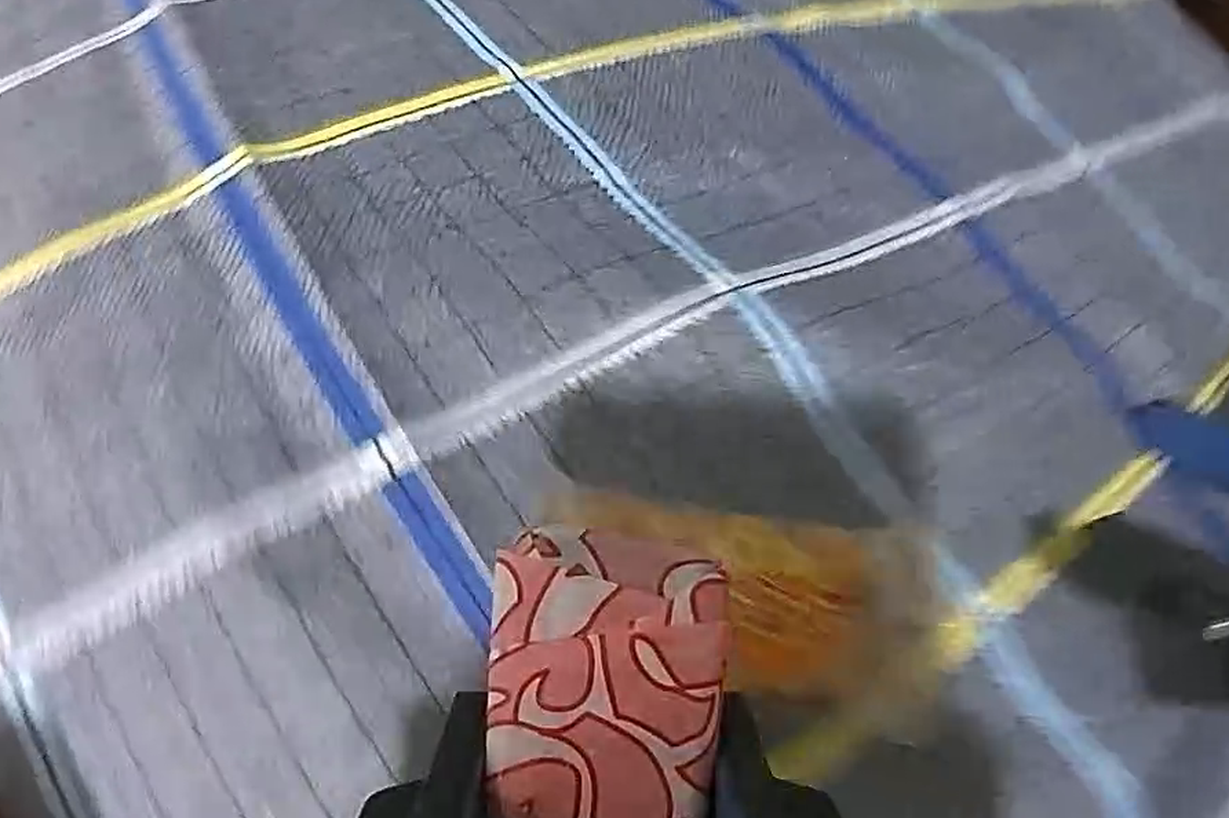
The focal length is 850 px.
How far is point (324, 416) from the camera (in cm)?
19.4
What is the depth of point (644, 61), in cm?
26.9
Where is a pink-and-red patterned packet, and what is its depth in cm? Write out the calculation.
Location: (605, 733)
Endpoints: (485, 712), (722, 725)
Span in the image = √((722 − 485)² + (725 − 712)²) = 237 px
True span ≈ 2.9 cm
Depth = focal length × true span ÷ span in the image = 850 × 2.9 ÷ 237 = 10.4 cm
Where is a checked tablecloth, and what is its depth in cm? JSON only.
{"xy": [279, 340], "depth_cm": 20.0}
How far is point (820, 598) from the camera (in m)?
0.179
